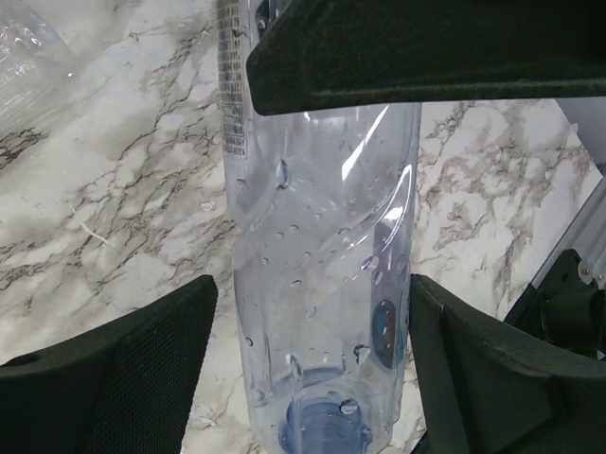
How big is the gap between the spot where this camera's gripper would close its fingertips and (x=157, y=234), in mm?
193

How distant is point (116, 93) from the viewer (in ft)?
1.040

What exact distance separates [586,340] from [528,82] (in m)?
0.420

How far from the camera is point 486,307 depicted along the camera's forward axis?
16.68 inches

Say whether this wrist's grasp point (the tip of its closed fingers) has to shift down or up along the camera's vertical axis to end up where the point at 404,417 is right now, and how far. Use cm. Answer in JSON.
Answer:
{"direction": "down", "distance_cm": 15.0}

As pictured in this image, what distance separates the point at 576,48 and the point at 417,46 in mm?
33

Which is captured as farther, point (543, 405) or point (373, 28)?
point (373, 28)

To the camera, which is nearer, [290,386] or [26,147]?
[290,386]

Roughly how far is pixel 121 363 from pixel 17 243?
0.241 m

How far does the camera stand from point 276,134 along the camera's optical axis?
112mm

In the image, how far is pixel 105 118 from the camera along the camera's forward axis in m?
0.310

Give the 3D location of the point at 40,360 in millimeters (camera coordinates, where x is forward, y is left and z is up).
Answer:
(78, 48, -25)

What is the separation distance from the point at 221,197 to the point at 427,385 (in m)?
0.247

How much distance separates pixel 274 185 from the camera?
0.116 meters

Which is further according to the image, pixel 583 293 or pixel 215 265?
pixel 583 293

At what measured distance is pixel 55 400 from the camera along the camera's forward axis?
0.063 meters

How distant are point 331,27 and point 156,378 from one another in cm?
8.8

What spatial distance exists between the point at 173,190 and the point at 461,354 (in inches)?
10.69

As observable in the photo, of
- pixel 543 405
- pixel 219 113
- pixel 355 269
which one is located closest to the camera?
pixel 543 405

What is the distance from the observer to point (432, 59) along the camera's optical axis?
0.085 m

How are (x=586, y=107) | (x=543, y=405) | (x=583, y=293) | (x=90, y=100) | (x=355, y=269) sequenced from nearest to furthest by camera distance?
(x=543, y=405) → (x=355, y=269) → (x=90, y=100) → (x=583, y=293) → (x=586, y=107)

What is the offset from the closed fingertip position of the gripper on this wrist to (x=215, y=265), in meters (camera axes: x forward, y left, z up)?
(0.171, 0.069, -0.009)

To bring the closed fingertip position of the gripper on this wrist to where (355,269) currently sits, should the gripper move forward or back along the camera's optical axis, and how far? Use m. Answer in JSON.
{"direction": "back", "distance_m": 0.030}

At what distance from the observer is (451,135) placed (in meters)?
0.455

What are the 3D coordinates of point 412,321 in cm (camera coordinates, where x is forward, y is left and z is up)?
(13.6, -3.7, -3.2)

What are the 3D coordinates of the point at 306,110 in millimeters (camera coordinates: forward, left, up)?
(90, -1, 25)

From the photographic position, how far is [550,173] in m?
0.518
